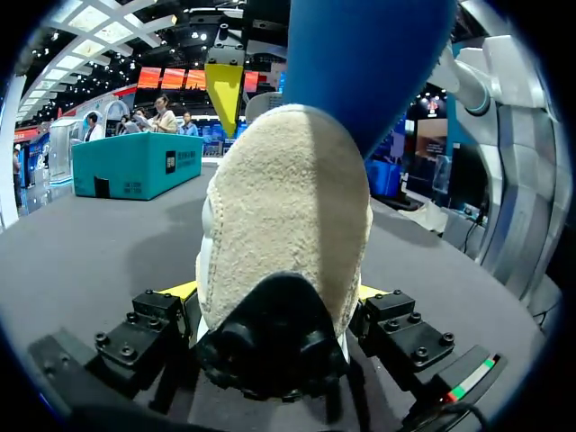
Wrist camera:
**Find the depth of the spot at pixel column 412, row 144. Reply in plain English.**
The spot at pixel column 412, row 144 sits about 428.1 centimetres away.

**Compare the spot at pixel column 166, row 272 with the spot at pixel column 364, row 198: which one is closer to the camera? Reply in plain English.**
The spot at pixel column 364, row 198 is nearer.

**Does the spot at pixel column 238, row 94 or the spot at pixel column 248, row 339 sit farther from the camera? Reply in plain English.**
That would be the spot at pixel column 238, row 94.

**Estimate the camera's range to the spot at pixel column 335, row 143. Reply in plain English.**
I'd estimate 5.4 centimetres.

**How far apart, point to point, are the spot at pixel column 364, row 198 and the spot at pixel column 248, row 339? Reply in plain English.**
I'd say 5.6 centimetres.

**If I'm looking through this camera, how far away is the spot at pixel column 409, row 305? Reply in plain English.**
6.3 centimetres from the camera.

